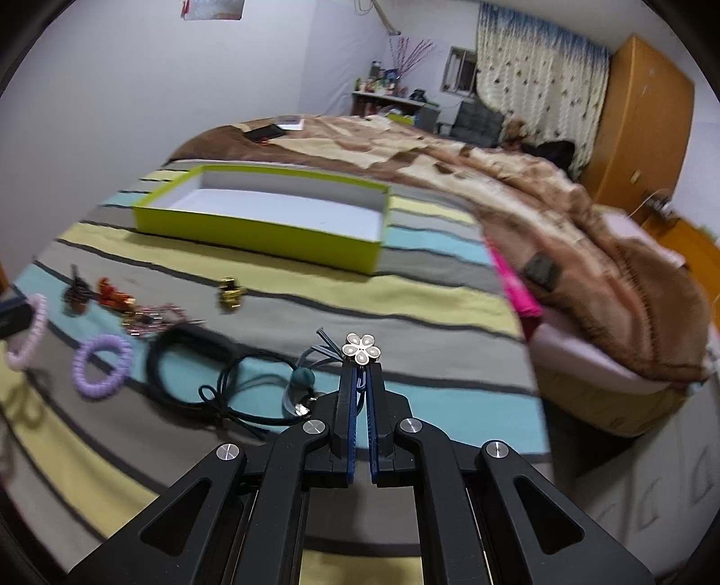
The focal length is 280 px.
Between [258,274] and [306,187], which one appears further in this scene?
[306,187]

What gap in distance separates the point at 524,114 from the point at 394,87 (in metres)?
1.277

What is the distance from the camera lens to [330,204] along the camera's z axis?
0.330 meters

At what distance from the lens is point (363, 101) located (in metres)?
2.173

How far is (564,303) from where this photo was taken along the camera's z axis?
405mm

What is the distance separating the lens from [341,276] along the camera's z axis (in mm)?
229

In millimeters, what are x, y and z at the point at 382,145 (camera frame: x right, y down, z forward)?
(89, -571, 890)

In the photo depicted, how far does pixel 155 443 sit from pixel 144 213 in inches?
9.45

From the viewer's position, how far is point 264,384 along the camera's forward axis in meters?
0.149

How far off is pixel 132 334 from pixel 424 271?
0.825ft

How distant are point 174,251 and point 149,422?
17.2cm

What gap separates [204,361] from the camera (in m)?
0.150

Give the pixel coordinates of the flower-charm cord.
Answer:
(361, 348)

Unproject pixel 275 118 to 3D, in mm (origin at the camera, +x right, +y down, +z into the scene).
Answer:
(-327, -725, 880)

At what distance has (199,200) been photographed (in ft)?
1.010

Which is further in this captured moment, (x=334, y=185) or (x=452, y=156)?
(x=452, y=156)

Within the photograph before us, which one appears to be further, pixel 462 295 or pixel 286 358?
pixel 462 295

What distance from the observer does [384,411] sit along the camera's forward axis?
0.079m
